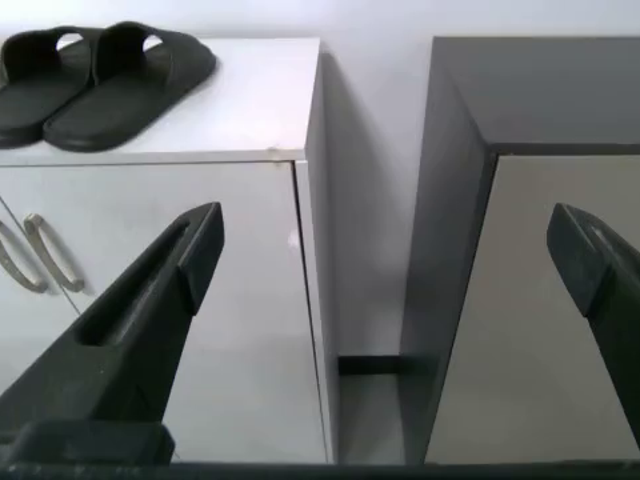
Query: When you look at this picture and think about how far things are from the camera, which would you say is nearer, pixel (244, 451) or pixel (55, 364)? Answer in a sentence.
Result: Depth-wise, of pixel (244, 451) and pixel (55, 364), the nearer is pixel (55, 364).
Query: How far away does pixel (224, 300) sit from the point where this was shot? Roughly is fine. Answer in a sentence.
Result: The estimated depth of pixel (224, 300) from the camera is 23 inches.
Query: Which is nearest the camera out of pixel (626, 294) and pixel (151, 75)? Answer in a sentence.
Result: Looking at pixel (626, 294) and pixel (151, 75), the camera sits closer to pixel (626, 294).
